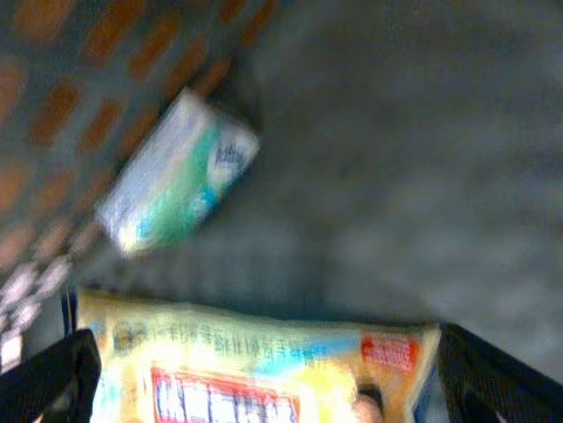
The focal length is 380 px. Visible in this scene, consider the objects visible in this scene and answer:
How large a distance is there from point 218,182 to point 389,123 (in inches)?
3.59

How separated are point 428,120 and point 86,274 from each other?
0.22 meters

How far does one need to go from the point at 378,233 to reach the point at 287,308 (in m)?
0.07

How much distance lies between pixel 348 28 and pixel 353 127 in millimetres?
49

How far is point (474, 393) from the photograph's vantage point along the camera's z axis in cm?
7.6

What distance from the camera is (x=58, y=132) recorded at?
0.13 meters

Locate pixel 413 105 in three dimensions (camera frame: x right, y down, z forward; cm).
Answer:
(6.5, -5.3, 19.1)

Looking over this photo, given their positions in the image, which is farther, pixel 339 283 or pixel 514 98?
pixel 339 283

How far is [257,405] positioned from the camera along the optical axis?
19.2cm

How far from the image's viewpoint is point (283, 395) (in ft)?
0.62

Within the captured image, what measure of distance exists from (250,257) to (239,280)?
1.5cm

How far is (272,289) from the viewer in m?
0.22

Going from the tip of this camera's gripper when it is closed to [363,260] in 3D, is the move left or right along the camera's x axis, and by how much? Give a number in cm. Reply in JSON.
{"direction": "right", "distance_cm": 4.7}

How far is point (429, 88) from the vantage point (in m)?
0.19

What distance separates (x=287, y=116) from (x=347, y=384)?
13.7 centimetres

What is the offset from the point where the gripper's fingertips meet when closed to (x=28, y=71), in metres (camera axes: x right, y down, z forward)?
(-0.069, -0.074, 0.011)

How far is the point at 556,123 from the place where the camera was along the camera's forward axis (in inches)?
6.97

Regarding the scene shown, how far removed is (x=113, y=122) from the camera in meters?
0.15

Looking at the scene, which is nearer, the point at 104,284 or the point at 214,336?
the point at 214,336

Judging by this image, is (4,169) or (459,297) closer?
(4,169)

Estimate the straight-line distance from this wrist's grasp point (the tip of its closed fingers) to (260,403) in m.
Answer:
0.12

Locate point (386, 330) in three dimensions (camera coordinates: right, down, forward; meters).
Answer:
(0.055, 0.063, 0.203)

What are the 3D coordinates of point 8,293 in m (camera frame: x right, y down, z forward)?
(-0.140, 0.042, 0.189)

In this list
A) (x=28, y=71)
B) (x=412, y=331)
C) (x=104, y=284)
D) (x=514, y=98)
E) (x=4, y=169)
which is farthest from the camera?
(x=104, y=284)

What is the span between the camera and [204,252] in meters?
0.23

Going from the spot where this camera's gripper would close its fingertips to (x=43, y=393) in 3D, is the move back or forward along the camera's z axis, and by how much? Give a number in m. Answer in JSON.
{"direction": "back", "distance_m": 0.021}

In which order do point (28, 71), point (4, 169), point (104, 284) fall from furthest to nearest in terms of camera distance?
1. point (104, 284)
2. point (4, 169)
3. point (28, 71)
